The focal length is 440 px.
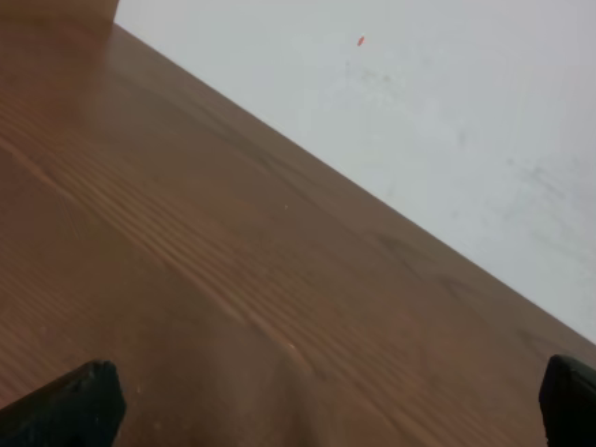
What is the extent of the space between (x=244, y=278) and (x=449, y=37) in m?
0.394

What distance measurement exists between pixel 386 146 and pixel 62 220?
41.8 centimetres

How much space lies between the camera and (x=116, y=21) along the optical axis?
720 mm

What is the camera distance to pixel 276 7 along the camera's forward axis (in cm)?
61.1

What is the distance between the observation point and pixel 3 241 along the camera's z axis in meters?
0.303

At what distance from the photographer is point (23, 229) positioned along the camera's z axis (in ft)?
1.045

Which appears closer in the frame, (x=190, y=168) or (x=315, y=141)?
(x=190, y=168)

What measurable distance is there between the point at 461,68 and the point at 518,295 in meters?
0.318

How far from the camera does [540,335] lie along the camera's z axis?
0.537 meters

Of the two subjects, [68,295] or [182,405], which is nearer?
[182,405]

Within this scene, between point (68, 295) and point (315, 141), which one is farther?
point (315, 141)

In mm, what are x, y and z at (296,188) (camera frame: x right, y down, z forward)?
(-1, -43, 551)

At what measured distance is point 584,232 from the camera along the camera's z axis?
545 mm

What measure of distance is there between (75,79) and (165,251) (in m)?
0.284

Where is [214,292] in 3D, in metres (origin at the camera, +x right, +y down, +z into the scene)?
(-0.065, 0.054, 0.353)

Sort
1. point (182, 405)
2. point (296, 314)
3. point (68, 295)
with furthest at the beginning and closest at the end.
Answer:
point (296, 314)
point (68, 295)
point (182, 405)

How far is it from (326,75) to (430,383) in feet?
1.391

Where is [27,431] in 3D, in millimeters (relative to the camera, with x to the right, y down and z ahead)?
(-41, 32, 69)

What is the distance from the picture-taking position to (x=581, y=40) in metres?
0.484

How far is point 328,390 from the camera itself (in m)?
0.324

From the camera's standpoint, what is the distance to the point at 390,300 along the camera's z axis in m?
0.450

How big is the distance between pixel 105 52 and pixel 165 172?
0.892ft

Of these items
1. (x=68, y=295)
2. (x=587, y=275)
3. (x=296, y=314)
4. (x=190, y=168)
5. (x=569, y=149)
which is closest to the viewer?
(x=68, y=295)
